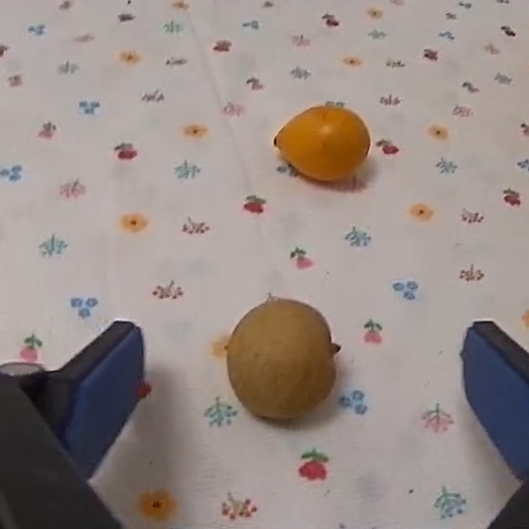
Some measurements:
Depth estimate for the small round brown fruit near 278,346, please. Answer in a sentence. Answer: Relative to the camera, the small round brown fruit near 278,346 sits at a depth of 158 millimeters.
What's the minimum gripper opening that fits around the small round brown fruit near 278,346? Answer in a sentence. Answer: The breadth of the small round brown fruit near 278,346 is about 25 millimeters.
